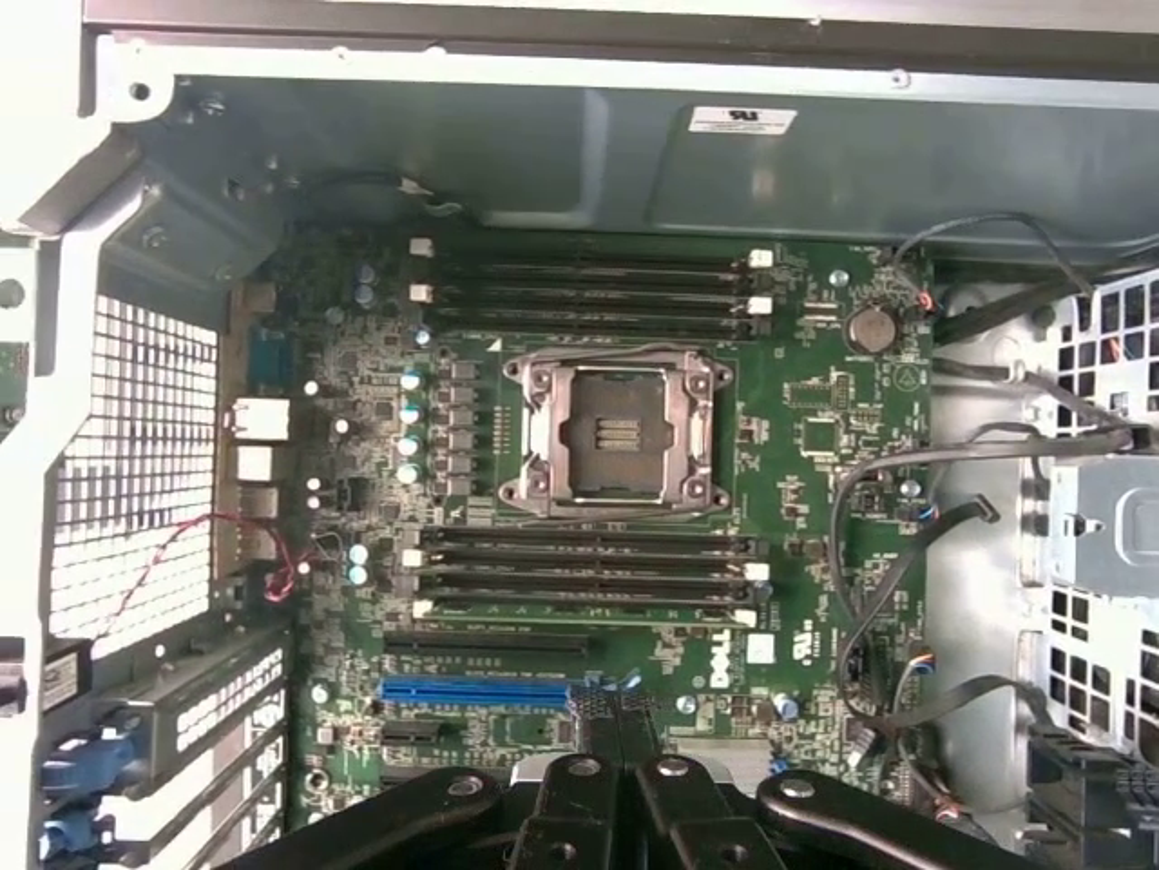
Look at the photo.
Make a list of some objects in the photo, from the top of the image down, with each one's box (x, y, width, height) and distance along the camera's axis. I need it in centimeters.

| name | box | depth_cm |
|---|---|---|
| green computer motherboard | [270, 225, 661, 600] | 32.1 |
| black cable | [934, 256, 225, 90] | 34.0 |
| black PCIe slot | [438, 294, 299, 25] | 32.4 |
| black PCIe slot | [433, 312, 328, 29] | 32.5 |
| black cable | [933, 357, 197, 71] | 30.6 |
| black cable | [837, 497, 161, 226] | 31.8 |
| red wire | [92, 511, 203, 131] | 32.0 |
| black PCIe slot | [422, 526, 339, 30] | 32.0 |
| black PCIe slot | [429, 546, 303, 29] | 32.3 |
| black PCIe slot | [424, 571, 324, 29] | 32.3 |
| black PCIe slot | [384, 631, 206, 25] | 31.5 |
| blue PCIe slot | [378, 674, 191, 35] | 31.5 |
| black RAM slot | [380, 720, 64, 27] | 31.6 |
| black PCIe slot | [380, 765, 132, 22] | 32.0 |

